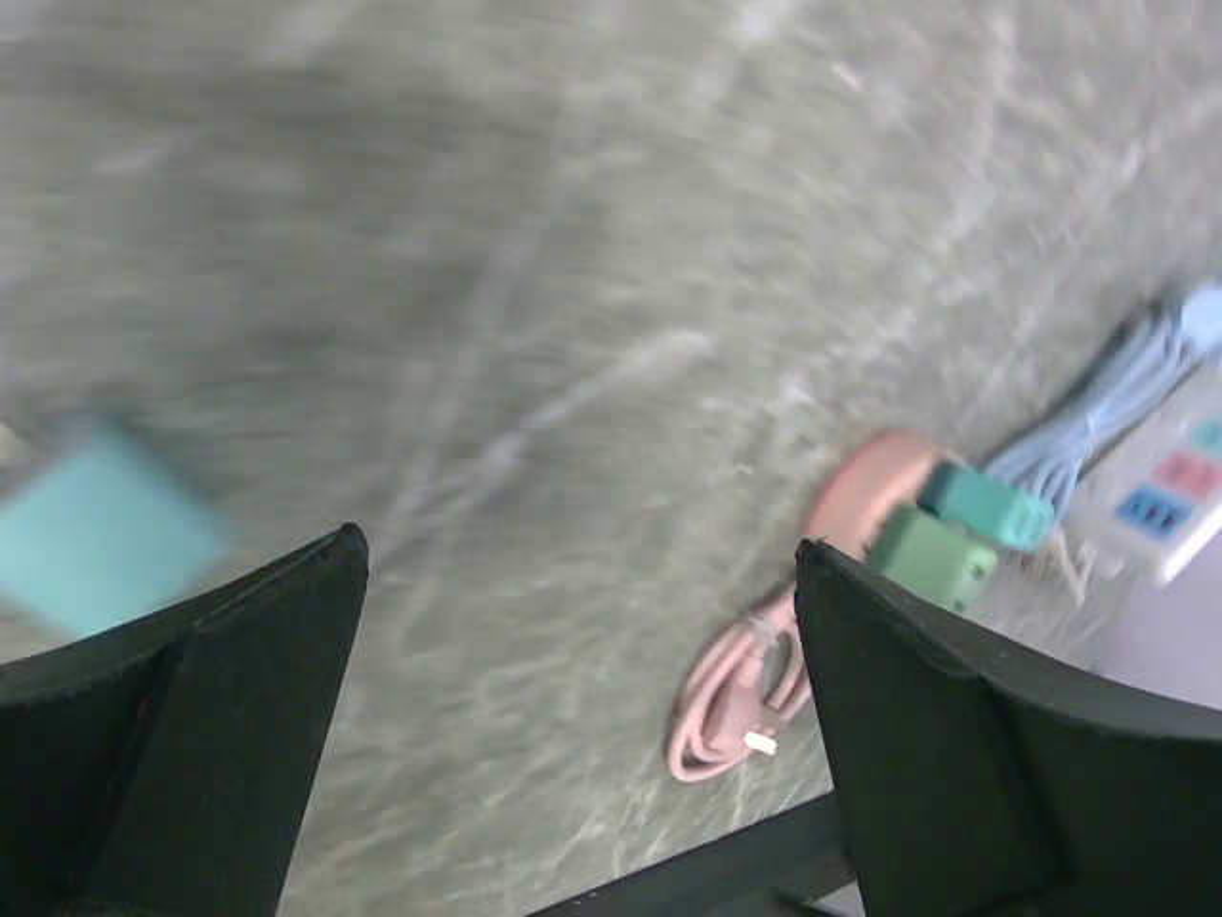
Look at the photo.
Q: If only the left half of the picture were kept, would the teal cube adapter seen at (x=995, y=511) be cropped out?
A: yes
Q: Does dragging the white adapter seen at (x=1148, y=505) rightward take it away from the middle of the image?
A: yes
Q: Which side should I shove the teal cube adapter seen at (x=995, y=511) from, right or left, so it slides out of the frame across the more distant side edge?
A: right
